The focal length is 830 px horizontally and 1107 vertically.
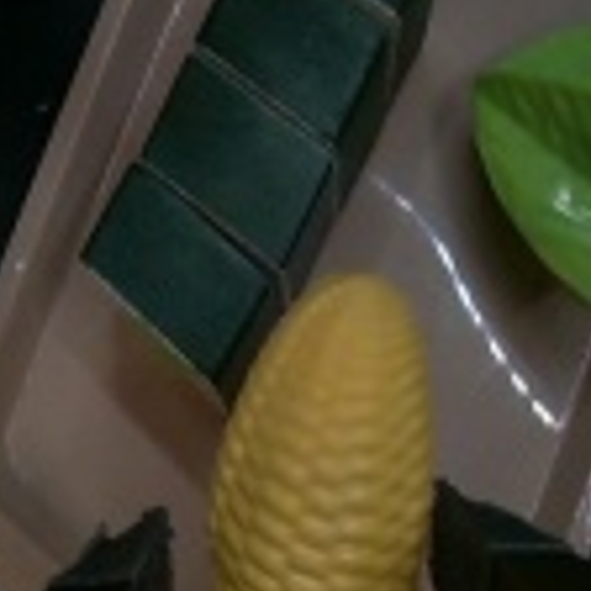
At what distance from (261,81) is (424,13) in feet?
0.16

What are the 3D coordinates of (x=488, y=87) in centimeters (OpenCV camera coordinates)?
(4.7, -3.8, 21.2)

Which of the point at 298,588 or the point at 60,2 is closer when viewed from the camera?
the point at 298,588

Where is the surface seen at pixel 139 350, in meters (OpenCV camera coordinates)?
(-0.042, 0.011, 0.224)

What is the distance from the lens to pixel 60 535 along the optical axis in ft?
0.70

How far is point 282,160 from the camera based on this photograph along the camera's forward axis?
0.19 m

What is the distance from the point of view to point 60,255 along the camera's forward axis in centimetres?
22.7

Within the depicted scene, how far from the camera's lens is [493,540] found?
11.7 centimetres

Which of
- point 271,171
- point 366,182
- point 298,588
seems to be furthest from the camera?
point 366,182

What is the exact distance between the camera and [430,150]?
232 mm

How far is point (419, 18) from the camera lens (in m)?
0.21

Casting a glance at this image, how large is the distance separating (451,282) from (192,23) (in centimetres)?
9.1

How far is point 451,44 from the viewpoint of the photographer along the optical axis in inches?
9.38

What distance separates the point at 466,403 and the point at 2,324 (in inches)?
4.85

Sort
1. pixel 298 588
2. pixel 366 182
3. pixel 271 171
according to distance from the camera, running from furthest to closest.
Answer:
pixel 366 182 > pixel 271 171 > pixel 298 588

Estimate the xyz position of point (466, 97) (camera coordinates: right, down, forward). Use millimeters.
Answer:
(46, -40, 235)

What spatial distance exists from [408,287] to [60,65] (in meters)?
0.11

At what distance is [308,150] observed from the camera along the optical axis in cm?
19.1

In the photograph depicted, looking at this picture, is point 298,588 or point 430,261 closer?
point 298,588

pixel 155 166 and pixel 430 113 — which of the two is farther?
pixel 430 113

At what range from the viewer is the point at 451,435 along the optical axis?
0.22 m

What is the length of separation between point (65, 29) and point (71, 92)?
0.03m

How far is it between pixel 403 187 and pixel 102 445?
96 mm
